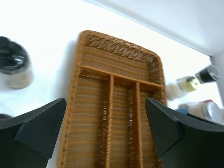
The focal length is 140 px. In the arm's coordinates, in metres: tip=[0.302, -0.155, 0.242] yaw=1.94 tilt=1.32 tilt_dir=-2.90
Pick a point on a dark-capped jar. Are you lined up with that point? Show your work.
Dark-capped jar: pixel (13, 67)
Going straight down, the gripper lands at: (72, 123)
Error right in the image ≈ -0.122 m
Error up in the image ≈ 0.081 m
Image right, in the arm's axes = (cos(yaw), sin(yaw)) = (cos(1.94), sin(1.94)) = (-0.361, 0.933)
Image up, in the arm's axes = (-sin(yaw), cos(yaw)) = (-0.933, -0.361)
Move = error right * image right + error up * image up = -0.122 * (-0.361, 0.933) + 0.081 * (-0.933, -0.361) = (-0.032, -0.143) m
New position = tip + move = (0.302, -0.155) + (-0.032, -0.143) = (0.270, -0.298) m
Distance to move = sqrt((-0.032)^2 + (-0.143)^2) = 0.147 m
Lined up (within 0.02 m)? 0.147 >= 0.02, so no
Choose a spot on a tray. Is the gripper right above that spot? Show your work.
Tray: pixel (119, 67)
Going straight down, the gripper lands at: (72, 123)
Error right in the image ≈ 0.140 m
Error up in the image ≈ 0.196 m
Image right, in the arm's axes = (cos(yaw), sin(yaw)) = (cos(1.94), sin(1.94)) = (-0.361, 0.933)
Image up, in the arm's axes = (-sin(yaw), cos(yaw)) = (-0.933, -0.361)
Move = error right * image right + error up * image up = 0.140 * (-0.361, 0.933) + 0.196 * (-0.933, -0.361) = (-0.233, 0.060) m
New position = tip + move = (0.302, -0.155) + (-0.233, 0.060) = (0.069, -0.095) m
Distance to move = sqrt((-0.233)^2 + 0.060^2) = 0.241 m
Lined up (within 0.02 m)? 0.241 >= 0.02, so no
